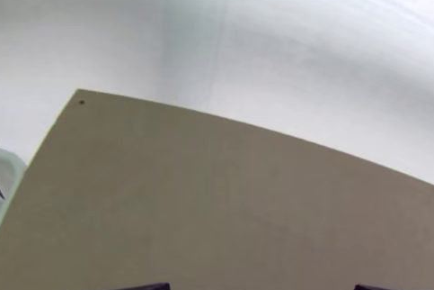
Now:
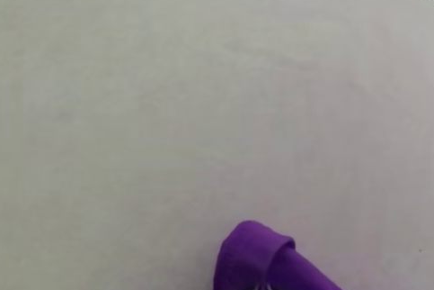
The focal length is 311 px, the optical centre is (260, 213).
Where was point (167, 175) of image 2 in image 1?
[204, 283]
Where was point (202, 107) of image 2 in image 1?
[225, 249]
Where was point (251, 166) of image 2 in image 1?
[247, 283]
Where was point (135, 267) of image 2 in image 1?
out of view
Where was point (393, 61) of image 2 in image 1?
[337, 223]
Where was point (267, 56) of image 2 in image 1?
[262, 222]
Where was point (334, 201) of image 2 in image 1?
out of view
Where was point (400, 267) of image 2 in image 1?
out of view
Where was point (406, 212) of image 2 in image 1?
out of view
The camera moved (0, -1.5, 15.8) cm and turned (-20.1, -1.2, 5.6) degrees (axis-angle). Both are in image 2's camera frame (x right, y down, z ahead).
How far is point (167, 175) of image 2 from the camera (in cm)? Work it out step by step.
In image 1: (204, 283)
Lens distortion: small
With the camera's turn undone = (204, 283) rotated by (20.1, 1.2, -5.6) degrees = (213, 177)
Disparity in x = 213 - 167 = 46 px
Pixels from centre = 213 - 260 = -47 px
Depth = (focal length * move right - pixels from centre * move ahead) / disparity = (311 * 0 - (-47) * 15.8) / 46 = (0 - (-742.6)) / 46 = 742.6 / 46 = 16.1 cm
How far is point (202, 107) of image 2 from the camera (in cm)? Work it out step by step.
In image 1: (225, 249)
Lens distortion: too large to triangulate
Estimated depth: about 16.1 cm
